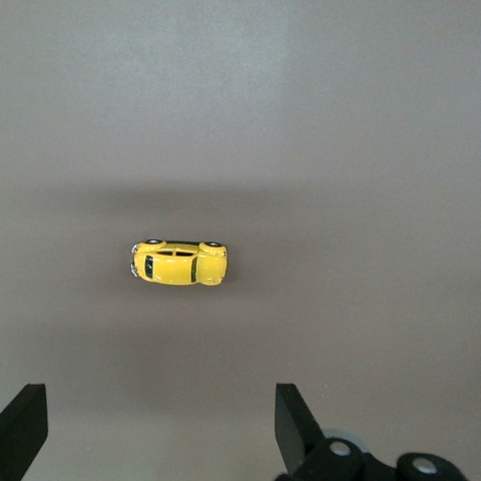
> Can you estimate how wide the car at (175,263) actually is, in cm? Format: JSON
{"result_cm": 5}
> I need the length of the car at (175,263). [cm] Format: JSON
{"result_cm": 11}
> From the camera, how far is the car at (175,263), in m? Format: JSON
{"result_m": 0.42}
